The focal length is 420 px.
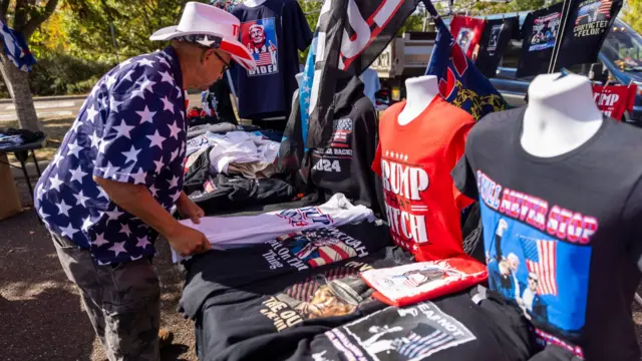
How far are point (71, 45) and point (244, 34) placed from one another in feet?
47.0

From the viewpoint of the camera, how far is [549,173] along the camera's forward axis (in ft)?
3.95

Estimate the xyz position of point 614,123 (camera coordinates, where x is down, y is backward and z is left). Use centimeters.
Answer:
(-15, -113, -79)

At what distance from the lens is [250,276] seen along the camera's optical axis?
5.81ft

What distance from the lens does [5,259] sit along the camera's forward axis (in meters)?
3.82

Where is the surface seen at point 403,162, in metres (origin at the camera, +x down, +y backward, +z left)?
(-0.08, -1.81, -0.35)

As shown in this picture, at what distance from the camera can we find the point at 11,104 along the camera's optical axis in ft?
50.6

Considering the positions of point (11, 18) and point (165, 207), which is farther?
point (11, 18)

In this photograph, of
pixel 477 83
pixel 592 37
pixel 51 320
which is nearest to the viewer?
pixel 477 83

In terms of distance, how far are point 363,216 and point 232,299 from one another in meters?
0.91

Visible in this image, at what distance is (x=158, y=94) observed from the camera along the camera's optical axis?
145cm

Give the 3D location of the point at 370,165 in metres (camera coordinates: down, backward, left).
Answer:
(-0.08, -2.38, -0.28)

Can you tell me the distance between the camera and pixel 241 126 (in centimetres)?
402

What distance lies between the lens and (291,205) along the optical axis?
8.87 feet

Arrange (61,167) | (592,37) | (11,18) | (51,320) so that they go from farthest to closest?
(11,18) > (592,37) > (51,320) > (61,167)

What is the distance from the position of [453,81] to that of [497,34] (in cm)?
382

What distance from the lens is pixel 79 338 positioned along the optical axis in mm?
2725

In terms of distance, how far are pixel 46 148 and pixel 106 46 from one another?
7.26 m

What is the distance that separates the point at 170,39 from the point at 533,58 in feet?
15.4

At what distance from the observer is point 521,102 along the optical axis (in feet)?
23.3

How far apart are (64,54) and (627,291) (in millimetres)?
23036

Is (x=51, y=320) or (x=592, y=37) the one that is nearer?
(x=51, y=320)

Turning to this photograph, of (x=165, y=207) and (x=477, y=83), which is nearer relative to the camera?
(x=165, y=207)
